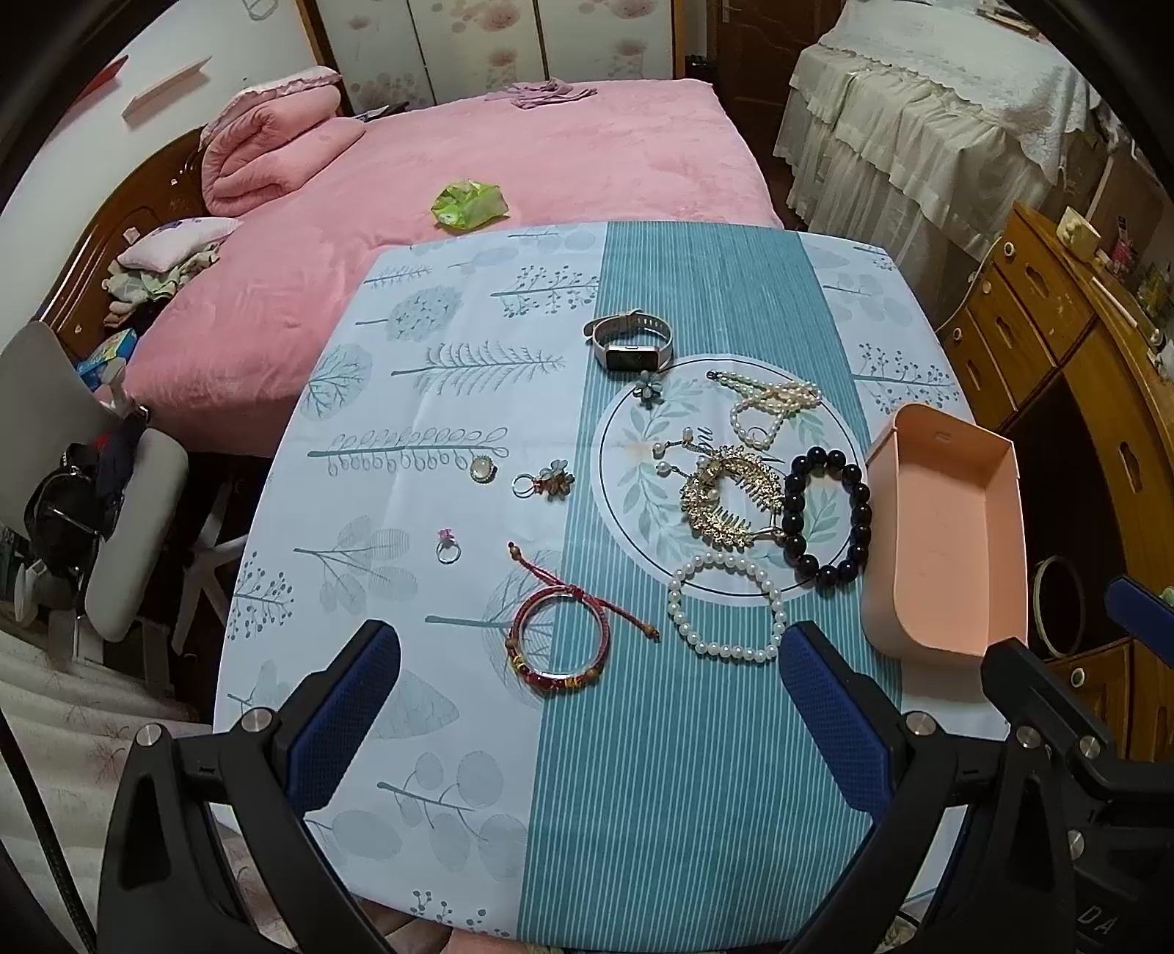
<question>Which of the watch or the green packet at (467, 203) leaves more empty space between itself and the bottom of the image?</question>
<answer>the green packet</answer>
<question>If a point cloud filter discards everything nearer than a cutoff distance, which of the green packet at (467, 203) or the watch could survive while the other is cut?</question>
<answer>the green packet</answer>
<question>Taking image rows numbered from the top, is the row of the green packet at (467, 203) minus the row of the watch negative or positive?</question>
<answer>negative</answer>
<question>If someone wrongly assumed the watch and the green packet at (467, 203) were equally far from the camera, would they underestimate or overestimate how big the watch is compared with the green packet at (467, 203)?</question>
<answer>overestimate</answer>
